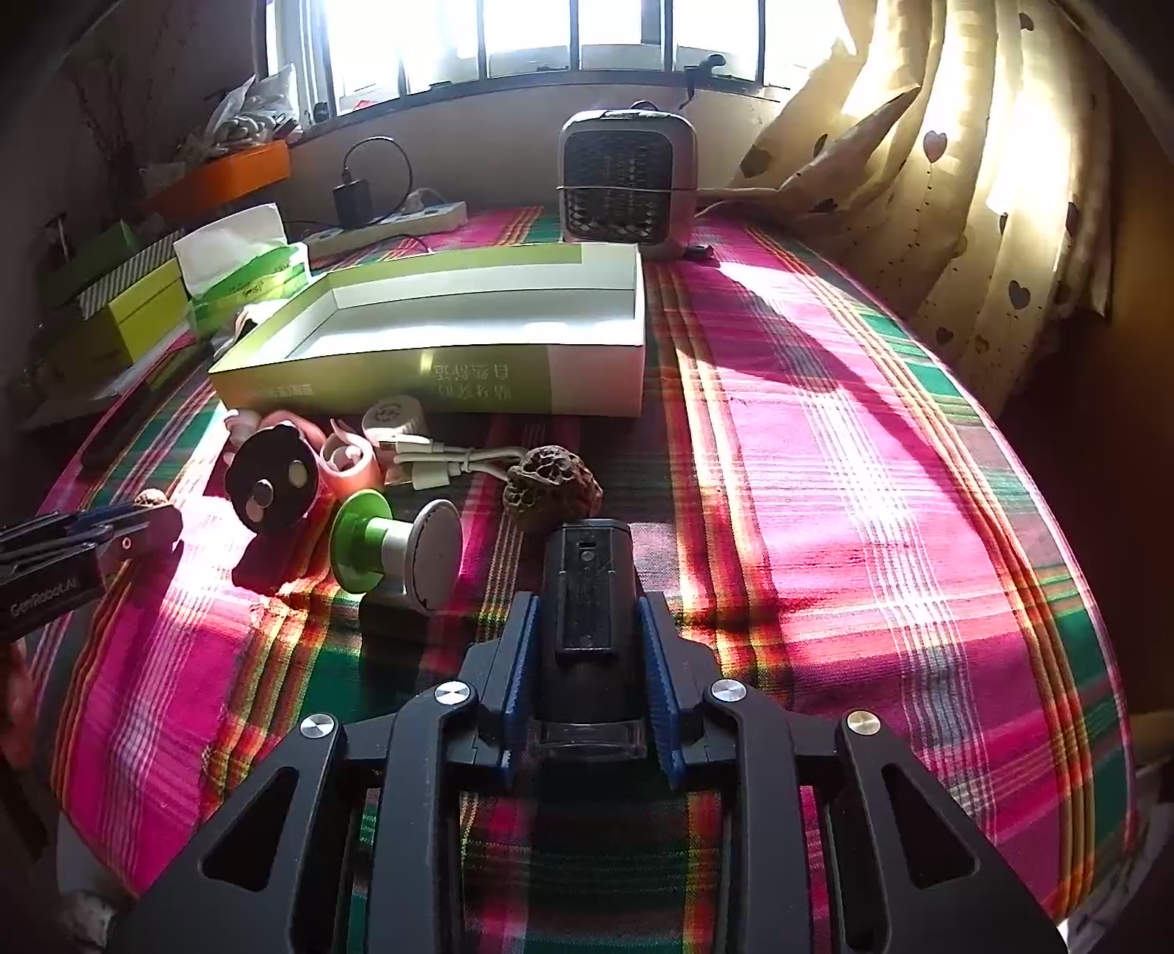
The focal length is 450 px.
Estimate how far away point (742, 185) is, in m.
0.479
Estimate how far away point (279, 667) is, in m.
0.115
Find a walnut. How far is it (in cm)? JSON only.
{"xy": [552, 488], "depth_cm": 13.2}
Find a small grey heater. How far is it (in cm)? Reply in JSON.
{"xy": [625, 164], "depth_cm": 28.2}
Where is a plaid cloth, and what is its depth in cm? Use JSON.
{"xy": [833, 521], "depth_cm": 15.0}
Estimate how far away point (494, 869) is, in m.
0.078
